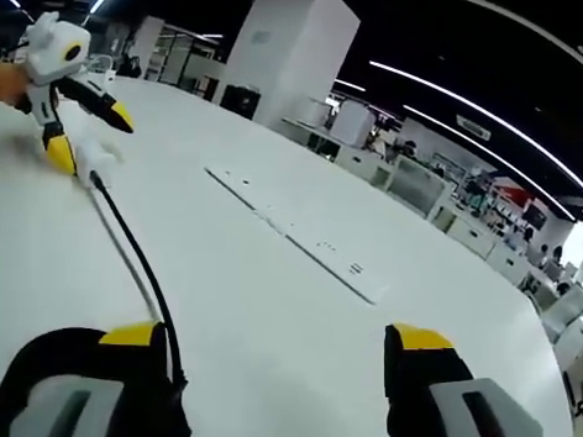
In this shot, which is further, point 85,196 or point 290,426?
point 85,196

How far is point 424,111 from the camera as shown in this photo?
499.4cm

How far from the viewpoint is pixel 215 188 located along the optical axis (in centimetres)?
33.2

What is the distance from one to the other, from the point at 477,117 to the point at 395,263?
5810 mm

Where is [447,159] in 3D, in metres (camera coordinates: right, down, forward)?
(3.495, -1.280, 4.974)

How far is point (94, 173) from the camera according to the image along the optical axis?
0.19 metres

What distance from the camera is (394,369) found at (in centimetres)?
8.5

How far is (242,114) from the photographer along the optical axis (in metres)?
2.68

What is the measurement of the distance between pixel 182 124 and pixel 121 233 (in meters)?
0.50

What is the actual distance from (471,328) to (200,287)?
1.099 ft

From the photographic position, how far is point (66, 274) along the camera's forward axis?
11.9 cm

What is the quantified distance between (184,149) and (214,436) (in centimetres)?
42.9

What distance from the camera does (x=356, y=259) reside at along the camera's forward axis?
312 millimetres

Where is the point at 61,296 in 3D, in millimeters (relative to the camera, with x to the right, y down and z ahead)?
(-136, 48, 105)

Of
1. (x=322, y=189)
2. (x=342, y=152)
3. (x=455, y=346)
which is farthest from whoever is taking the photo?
(x=342, y=152)

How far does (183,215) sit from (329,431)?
0.734 feet

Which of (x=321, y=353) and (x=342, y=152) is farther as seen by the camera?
(x=342, y=152)

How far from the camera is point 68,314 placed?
0.10m

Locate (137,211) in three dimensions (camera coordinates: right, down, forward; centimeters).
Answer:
(-14.3, -0.6, 21.5)

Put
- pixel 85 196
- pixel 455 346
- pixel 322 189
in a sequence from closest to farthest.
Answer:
pixel 85 196
pixel 455 346
pixel 322 189

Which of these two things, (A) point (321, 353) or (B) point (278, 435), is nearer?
(B) point (278, 435)

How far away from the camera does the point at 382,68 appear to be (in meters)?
4.48

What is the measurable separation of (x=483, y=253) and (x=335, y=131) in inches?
67.95
